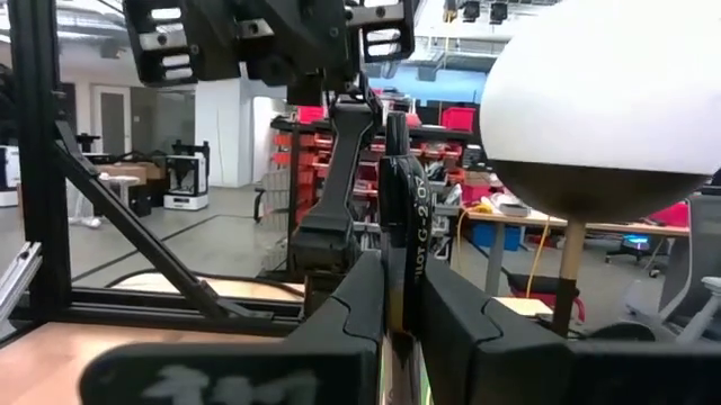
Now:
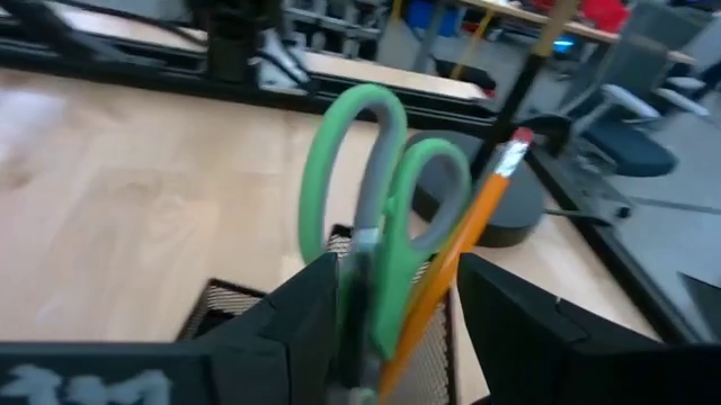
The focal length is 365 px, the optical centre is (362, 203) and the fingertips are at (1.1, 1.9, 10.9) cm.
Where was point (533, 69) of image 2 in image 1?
[567, 289]
